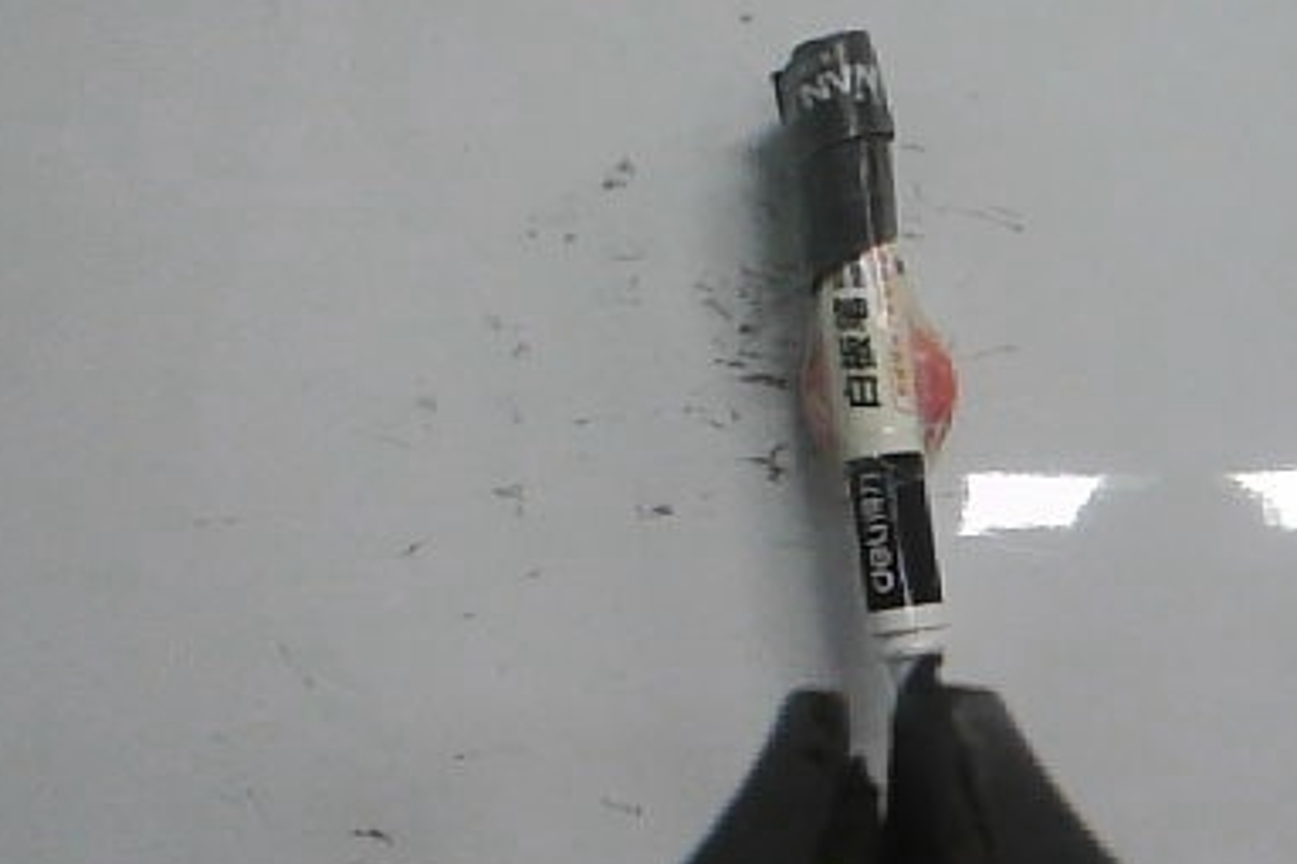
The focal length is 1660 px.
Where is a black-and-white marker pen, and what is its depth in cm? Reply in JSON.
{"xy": [878, 387], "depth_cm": 30.3}
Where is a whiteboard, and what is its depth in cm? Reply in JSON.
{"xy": [330, 587], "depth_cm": 32.3}
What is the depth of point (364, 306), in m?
0.329
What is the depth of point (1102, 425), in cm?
33.0
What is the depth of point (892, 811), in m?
0.121
